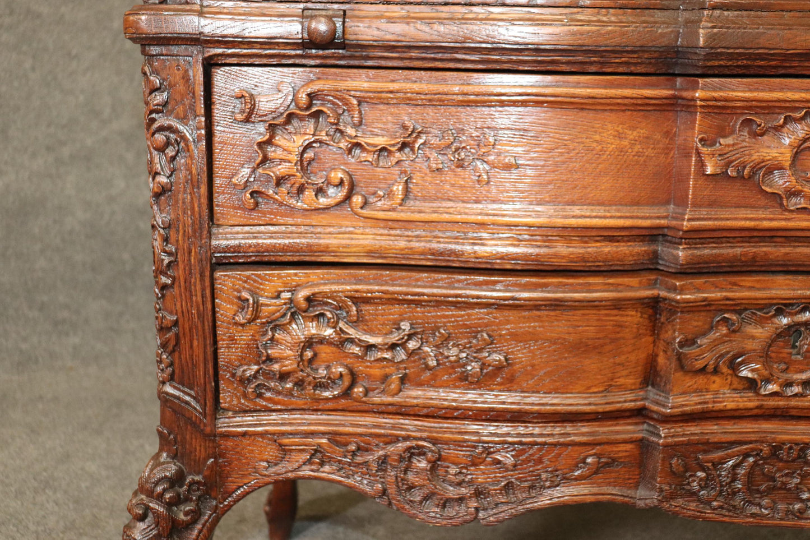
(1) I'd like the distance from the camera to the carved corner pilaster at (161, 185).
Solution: about 44.8 inches
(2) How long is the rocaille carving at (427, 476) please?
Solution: about 12.7 inches
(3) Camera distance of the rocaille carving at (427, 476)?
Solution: about 46.3 inches
